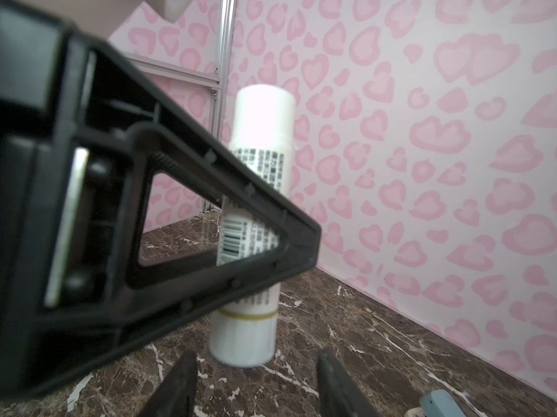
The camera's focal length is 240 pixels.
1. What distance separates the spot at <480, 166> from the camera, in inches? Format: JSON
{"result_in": 19.4}
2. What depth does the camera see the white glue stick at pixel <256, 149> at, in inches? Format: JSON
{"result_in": 3.2}
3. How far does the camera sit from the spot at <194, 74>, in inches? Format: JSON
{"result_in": 25.4}
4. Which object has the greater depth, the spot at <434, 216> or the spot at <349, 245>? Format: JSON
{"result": "spot at <349, 245>"}
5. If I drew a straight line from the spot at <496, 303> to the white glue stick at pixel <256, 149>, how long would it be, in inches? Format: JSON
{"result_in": 25.5}
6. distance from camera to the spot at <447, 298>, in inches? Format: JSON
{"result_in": 22.0}
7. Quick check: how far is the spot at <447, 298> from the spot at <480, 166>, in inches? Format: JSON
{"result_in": 10.5}
